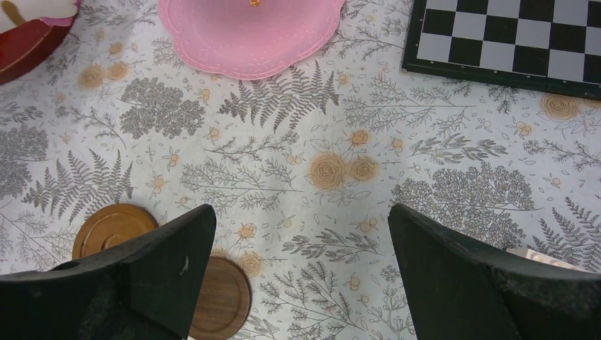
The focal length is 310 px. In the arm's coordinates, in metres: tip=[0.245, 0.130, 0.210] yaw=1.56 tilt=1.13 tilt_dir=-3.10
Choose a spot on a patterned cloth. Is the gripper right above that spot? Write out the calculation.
Patterned cloth: pixel (301, 148)
Spot straight below the gripper: (327, 234)
Gap right in the picture ~ -0.028 m
Gap up in the picture ~ 0.104 m
Picture right, in the arm's axes = (cos(yaw), sin(yaw)) = (cos(1.56), sin(1.56)) = (0.011, 1.000)
Picture up, in the arm's axes = (-sin(yaw), cos(yaw)) = (-1.000, 0.011)
Move = gap right * picture right + gap up * picture up = -0.028 * (0.011, 1.000) + 0.104 * (-1.000, 0.011) = (-0.104, -0.027) m
New position = tip + move = (0.245, 0.130) + (-0.104, -0.027) = (0.141, 0.103) m
Distance to move = sqrt((-0.104)**2 + (-0.027)**2) = 0.107 m
Lined up (within 0.02 m)? 0.107 >= 0.02, so no
